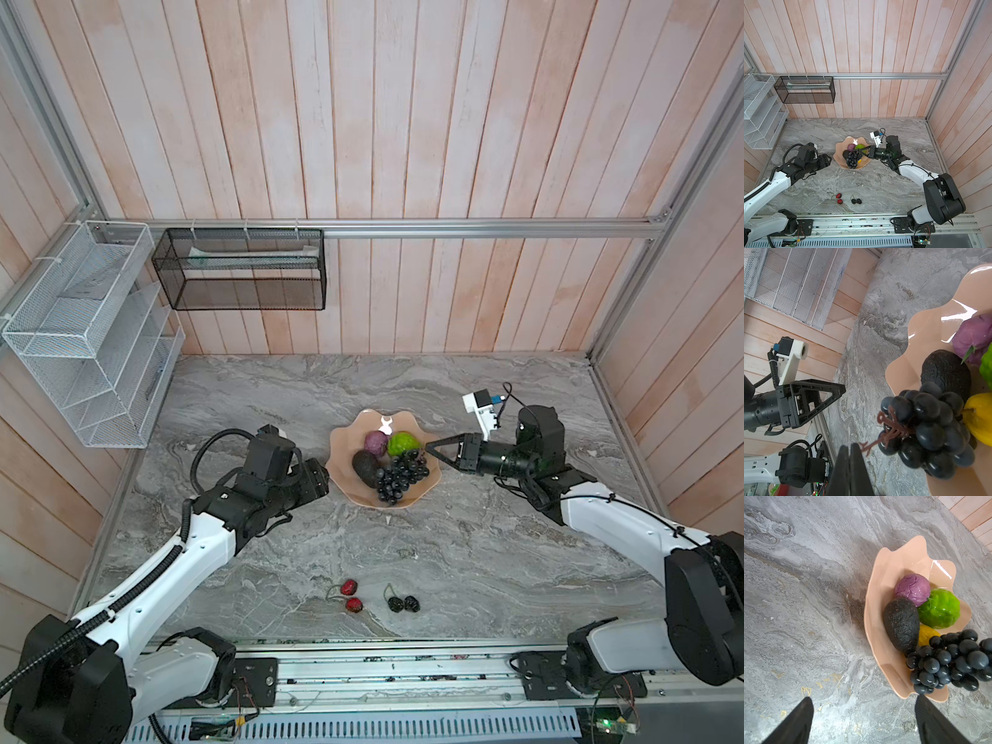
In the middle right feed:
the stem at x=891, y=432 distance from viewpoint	13cm
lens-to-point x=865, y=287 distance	72cm
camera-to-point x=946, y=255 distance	35cm
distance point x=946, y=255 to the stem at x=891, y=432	39cm
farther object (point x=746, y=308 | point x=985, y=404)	point x=746, y=308
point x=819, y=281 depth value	53cm
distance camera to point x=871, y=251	67cm
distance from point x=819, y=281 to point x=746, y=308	30cm
